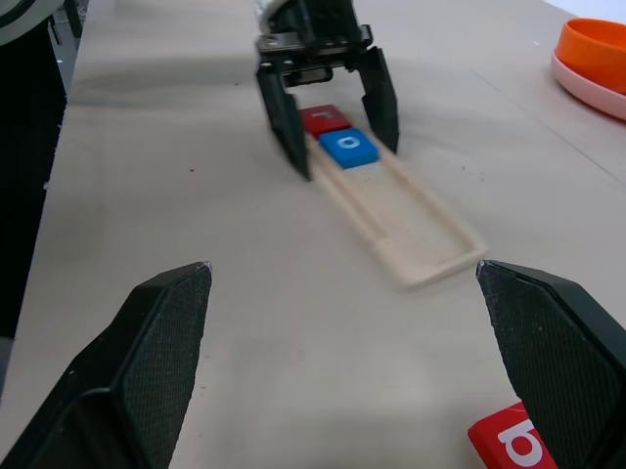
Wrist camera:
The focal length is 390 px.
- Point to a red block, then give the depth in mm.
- (320,119), 278 millimetres
